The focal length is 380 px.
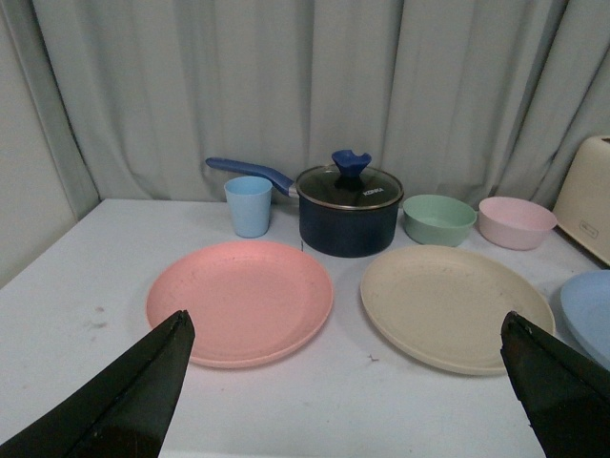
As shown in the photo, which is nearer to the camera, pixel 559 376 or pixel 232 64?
pixel 559 376

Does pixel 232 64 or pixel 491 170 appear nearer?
pixel 232 64

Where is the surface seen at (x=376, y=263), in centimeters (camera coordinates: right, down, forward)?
(9.9, 4.0, 52.3)

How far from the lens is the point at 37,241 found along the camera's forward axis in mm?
590

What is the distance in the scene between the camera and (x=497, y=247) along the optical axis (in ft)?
2.033

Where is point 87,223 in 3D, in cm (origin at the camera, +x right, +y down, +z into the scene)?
(-38.3, -1.9, 66.5)

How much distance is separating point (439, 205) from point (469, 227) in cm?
9.8

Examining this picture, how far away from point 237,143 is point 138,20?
22.5 cm

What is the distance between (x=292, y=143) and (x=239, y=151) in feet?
0.302

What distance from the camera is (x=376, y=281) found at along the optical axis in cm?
50.5

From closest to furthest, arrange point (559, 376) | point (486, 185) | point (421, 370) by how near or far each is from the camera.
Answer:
point (559, 376)
point (421, 370)
point (486, 185)

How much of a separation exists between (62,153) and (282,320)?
18.61 inches

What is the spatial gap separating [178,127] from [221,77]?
0.371ft

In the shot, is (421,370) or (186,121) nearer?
(421,370)

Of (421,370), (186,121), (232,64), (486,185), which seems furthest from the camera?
(486,185)

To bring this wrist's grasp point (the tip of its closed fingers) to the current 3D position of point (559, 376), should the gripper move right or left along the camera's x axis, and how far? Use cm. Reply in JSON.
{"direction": "right", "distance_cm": 4.5}

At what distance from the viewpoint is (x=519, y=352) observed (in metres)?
0.092

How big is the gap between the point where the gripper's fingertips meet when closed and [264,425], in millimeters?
296

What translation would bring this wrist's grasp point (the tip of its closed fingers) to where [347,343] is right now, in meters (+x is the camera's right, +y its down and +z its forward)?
(0.040, 0.103, 0.333)

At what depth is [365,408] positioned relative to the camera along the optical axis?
14.31 inches

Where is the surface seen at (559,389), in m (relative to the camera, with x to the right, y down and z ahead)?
(0.054, 0.033, 0.079)

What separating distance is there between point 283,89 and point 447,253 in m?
0.356

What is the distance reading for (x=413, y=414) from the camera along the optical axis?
35.9cm

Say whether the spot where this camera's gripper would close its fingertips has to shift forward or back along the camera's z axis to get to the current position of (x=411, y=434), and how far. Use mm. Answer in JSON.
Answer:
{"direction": "forward", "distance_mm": 240}

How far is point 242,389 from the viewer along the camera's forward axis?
0.381 m

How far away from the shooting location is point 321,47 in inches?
21.87

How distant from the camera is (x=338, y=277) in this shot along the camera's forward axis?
0.546m
